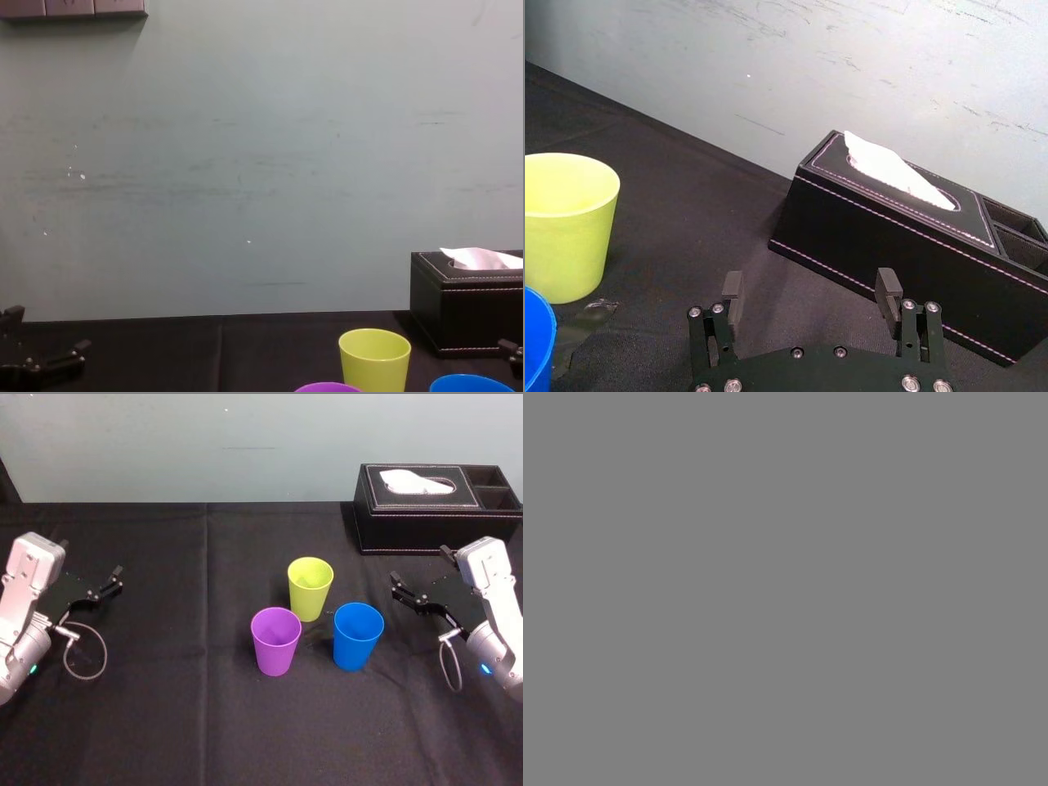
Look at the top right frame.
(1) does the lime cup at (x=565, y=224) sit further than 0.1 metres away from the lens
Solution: yep
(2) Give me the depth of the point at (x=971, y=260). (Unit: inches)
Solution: 9.7 inches
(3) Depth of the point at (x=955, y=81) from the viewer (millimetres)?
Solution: 543 millimetres
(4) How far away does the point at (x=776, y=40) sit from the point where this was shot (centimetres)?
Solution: 61.6 centimetres
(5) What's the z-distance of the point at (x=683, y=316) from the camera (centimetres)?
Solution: 22.9 centimetres
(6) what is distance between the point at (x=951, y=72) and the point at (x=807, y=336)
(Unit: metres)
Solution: 0.508 metres
